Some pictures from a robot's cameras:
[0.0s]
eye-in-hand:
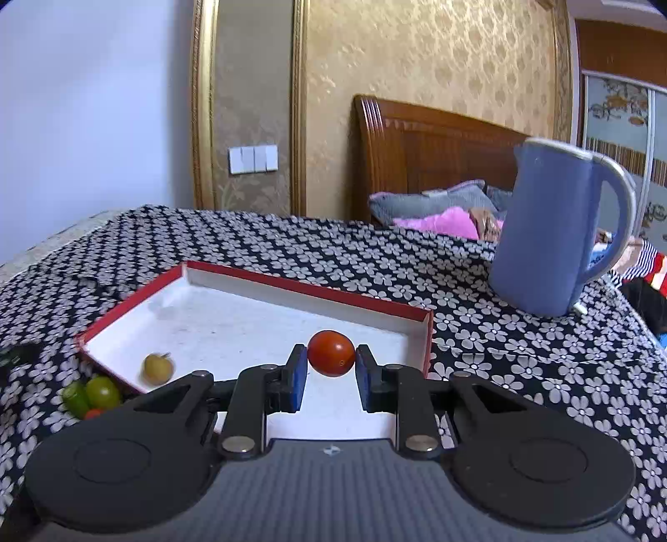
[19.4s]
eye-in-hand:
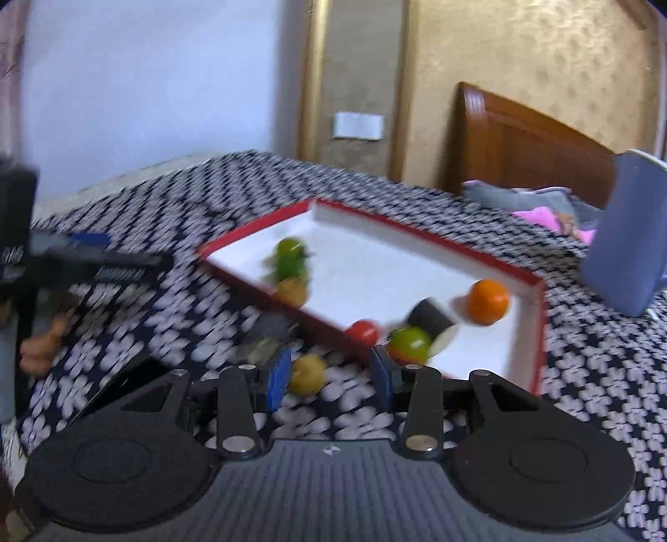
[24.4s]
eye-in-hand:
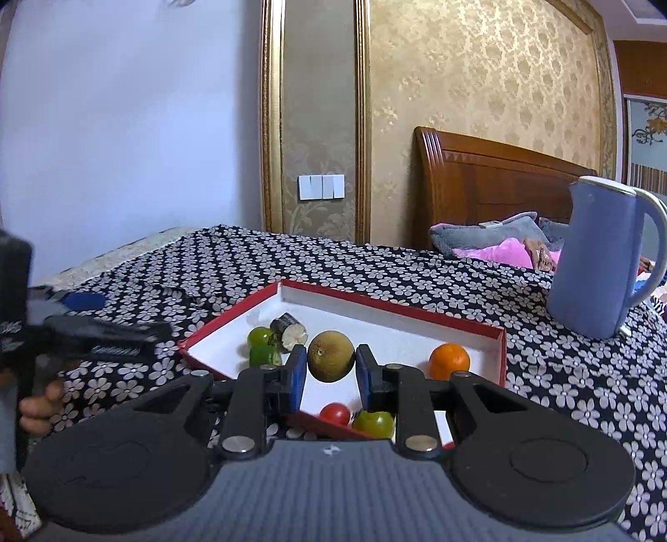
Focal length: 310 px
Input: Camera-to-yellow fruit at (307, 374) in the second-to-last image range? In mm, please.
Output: 196 mm
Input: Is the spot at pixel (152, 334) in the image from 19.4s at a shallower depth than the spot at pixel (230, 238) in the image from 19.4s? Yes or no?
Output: Yes
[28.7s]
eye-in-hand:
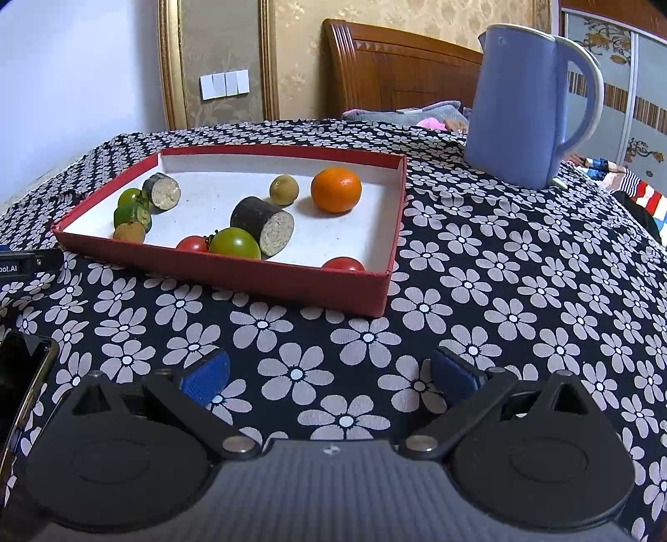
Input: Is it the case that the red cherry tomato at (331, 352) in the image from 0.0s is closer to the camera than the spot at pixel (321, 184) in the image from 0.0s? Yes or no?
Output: Yes
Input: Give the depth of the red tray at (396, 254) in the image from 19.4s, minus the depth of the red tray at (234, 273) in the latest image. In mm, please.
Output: 190 mm
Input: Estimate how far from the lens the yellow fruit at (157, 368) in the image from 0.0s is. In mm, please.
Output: 232 mm
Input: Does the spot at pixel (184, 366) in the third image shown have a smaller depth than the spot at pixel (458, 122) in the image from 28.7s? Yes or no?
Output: Yes
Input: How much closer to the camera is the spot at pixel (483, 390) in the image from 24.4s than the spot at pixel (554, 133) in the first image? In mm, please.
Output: 1747 mm
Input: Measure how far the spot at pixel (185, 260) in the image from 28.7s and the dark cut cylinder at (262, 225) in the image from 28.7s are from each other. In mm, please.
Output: 54 mm
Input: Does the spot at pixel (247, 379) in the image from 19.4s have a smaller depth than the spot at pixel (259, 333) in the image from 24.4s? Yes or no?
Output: Yes
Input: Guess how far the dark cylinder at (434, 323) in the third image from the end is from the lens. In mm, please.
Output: 222 mm
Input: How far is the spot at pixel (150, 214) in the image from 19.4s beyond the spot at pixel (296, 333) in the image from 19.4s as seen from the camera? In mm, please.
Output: 201 mm
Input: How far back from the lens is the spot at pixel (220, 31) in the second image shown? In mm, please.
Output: 776 mm
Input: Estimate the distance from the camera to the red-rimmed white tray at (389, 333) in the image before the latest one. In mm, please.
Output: 375 mm
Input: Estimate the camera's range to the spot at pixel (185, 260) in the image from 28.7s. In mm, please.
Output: 176 mm
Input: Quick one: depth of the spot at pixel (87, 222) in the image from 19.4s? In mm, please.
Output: 412 mm
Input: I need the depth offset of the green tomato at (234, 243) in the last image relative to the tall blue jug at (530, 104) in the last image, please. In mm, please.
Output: -113 mm
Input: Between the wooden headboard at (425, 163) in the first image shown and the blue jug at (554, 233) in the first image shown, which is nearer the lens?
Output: The blue jug
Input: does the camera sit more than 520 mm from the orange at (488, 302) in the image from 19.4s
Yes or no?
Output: No
